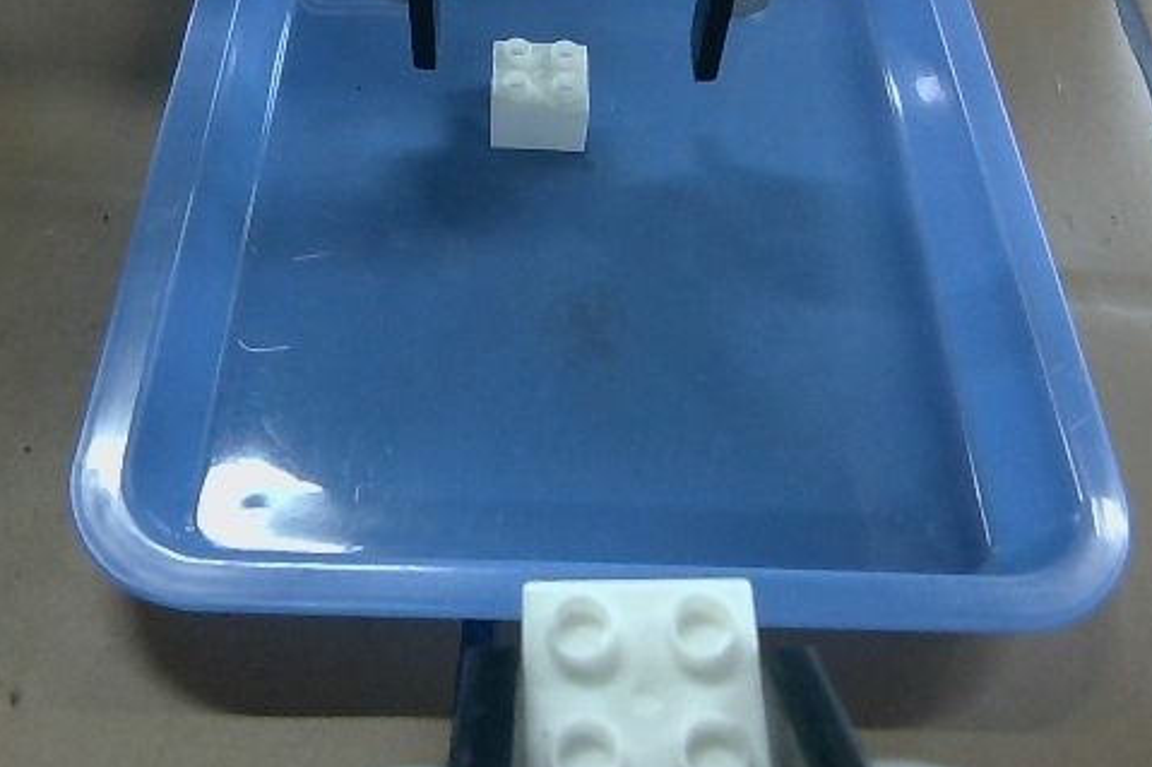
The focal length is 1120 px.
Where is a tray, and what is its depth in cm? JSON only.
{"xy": [422, 373], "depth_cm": 32.3}
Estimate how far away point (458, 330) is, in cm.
33.3
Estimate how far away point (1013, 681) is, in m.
0.29
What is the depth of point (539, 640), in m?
0.15
